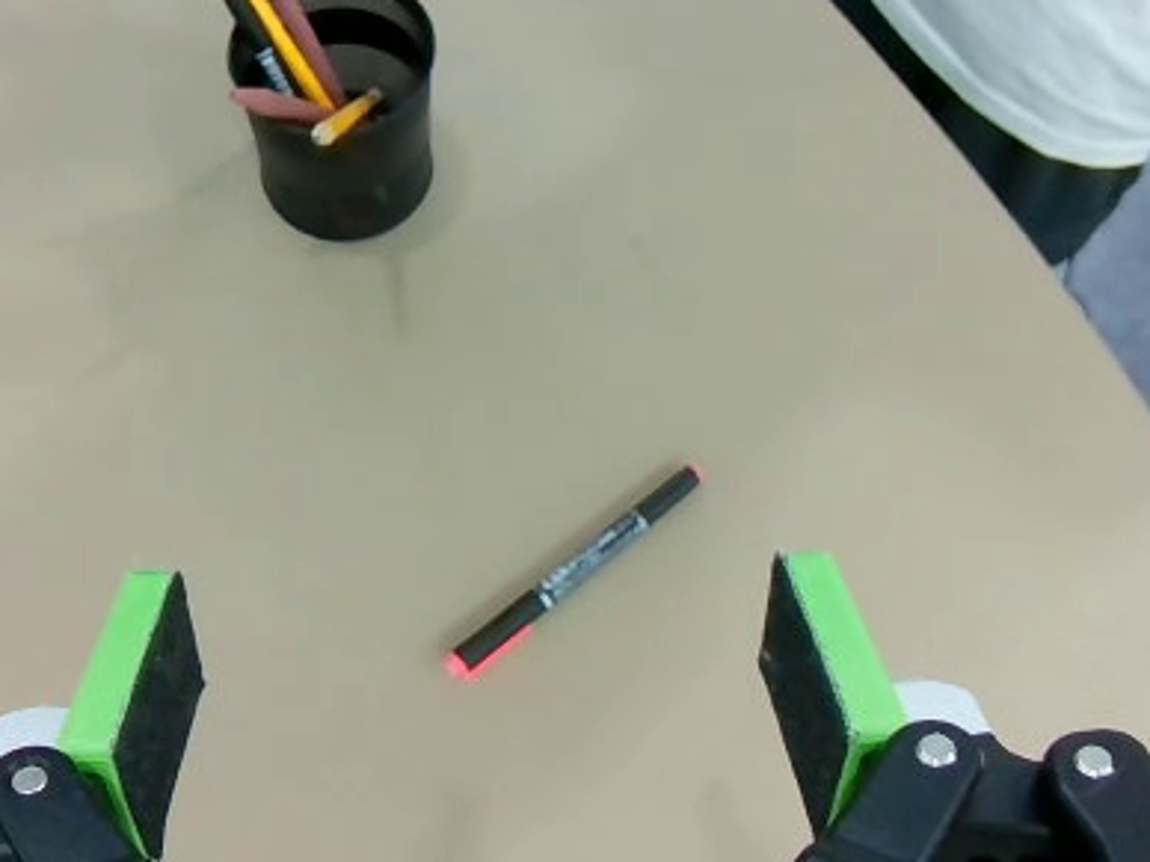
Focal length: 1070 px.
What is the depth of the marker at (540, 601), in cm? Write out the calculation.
Physical size ≈ 13.4 cm
Edge pixels: (452, 674), (699, 471)
Size in the image = √((699 − 452)² + (674 − 471)²) = 320 px
Depth = focal length × physical size ÷ size in the image = 1070 × 13.4 ÷ 320 = 44.8 cm
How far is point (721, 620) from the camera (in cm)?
43.1
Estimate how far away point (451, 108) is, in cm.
52.1
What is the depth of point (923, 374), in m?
0.475
